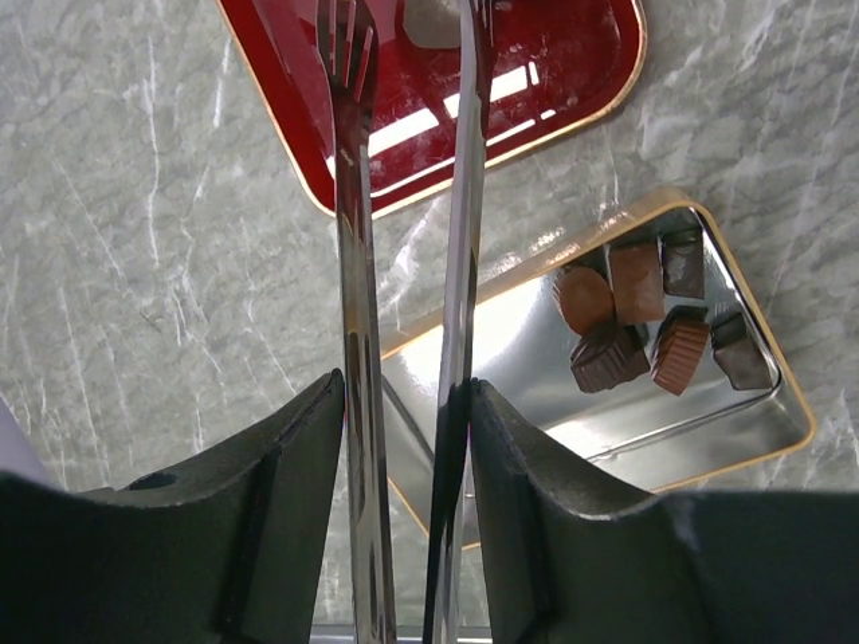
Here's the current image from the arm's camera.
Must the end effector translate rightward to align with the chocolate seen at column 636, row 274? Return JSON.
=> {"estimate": true}
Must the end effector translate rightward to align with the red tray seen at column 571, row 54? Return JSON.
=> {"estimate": true}
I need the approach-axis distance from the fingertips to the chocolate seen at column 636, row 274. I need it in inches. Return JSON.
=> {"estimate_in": 3.4}
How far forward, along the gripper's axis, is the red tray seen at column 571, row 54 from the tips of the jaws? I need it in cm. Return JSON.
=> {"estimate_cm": 15.4}
